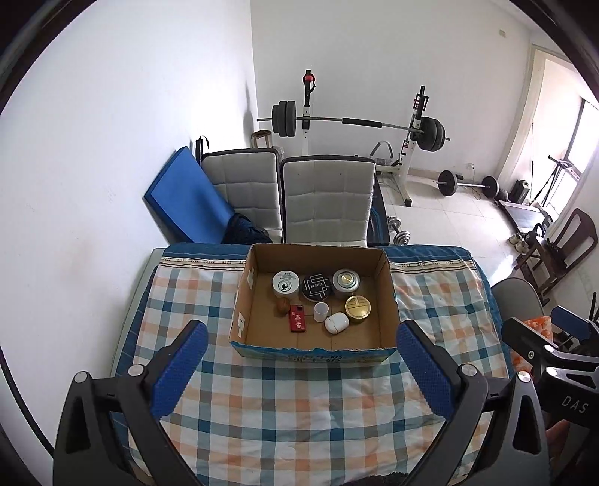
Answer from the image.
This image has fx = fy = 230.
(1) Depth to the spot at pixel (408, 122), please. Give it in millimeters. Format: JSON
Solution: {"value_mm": 1935}
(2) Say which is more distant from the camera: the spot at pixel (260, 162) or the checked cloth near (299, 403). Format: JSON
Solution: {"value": "spot at pixel (260, 162)"}
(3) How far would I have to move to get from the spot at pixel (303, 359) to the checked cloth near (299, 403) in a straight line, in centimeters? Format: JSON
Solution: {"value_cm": 10.8}
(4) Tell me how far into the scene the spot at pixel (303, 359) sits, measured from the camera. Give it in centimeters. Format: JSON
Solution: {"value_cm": 43.7}
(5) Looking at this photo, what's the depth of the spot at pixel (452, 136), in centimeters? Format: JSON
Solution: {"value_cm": 193.4}
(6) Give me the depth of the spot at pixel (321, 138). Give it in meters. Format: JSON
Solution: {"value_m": 2.201}
